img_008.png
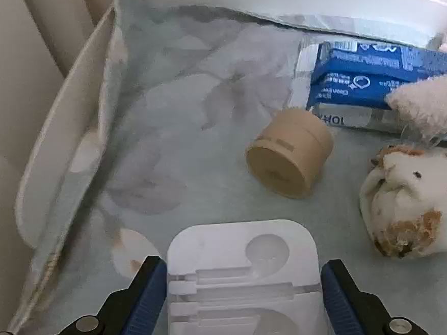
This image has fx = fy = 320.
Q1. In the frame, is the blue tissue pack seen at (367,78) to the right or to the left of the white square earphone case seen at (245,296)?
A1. right

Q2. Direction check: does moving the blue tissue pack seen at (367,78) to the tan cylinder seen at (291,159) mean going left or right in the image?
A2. left

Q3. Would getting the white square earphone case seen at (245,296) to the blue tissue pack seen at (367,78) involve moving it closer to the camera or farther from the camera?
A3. farther

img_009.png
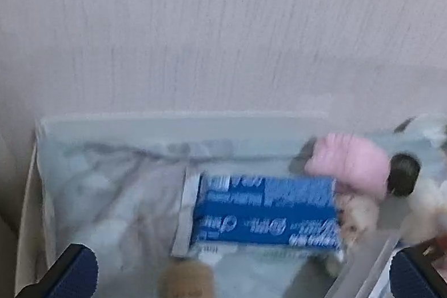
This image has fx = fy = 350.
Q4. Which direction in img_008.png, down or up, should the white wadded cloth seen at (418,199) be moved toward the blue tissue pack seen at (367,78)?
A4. up

